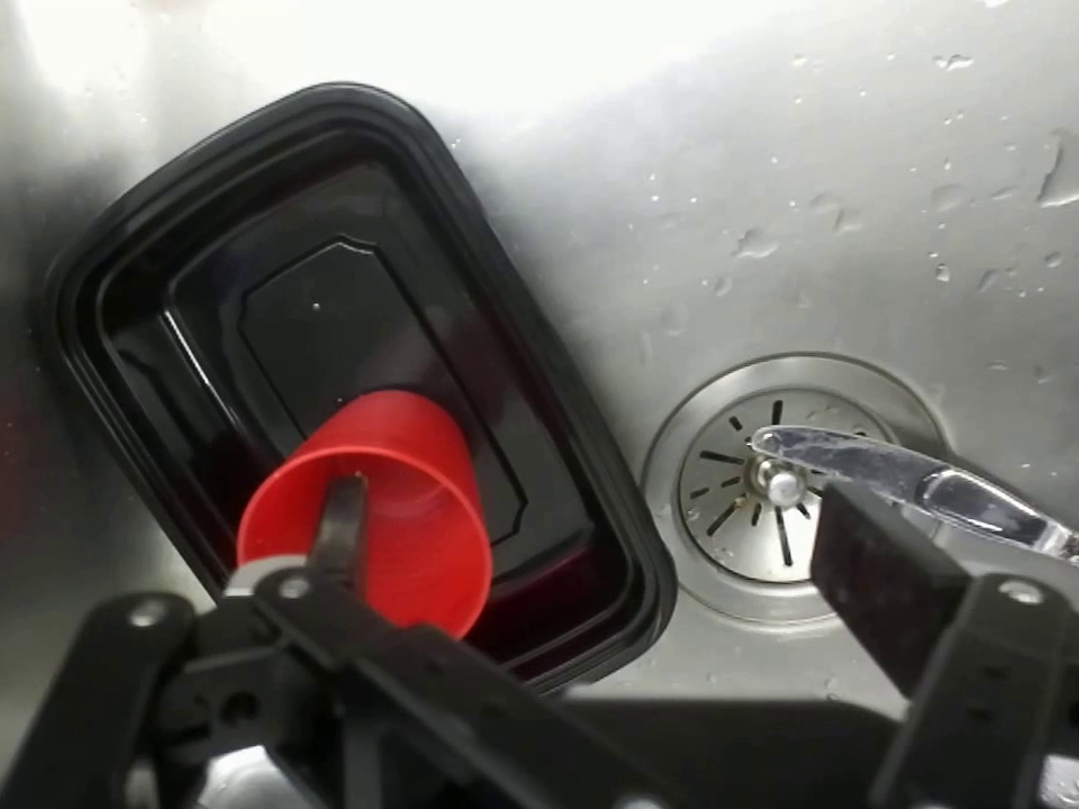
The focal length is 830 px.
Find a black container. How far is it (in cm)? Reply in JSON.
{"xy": [288, 282], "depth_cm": 30.1}
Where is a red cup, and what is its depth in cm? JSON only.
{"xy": [392, 439], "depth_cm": 23.4}
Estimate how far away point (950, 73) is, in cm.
26.0
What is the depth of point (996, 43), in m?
0.26
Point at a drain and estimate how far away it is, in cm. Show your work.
Position in the image: (732, 501)
Opposite edges: (694, 596), (854, 363)
Apparent span = sqrt((854 - 694)**2 + (596 - 363)**2) = 283 px
Actual span ~ 11.0 cm
Depth = focal length * actual span / apparent span = 830 * 11.0 / 283 = 32.3 cm
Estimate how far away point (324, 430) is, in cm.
26.0
